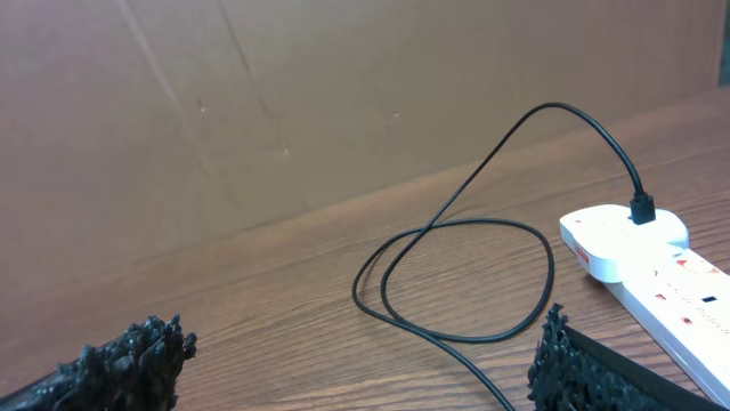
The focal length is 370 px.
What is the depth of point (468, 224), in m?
0.450
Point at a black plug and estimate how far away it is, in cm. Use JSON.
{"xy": [642, 203], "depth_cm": 26.8}
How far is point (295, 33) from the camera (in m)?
0.543
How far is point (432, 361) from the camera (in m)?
0.299
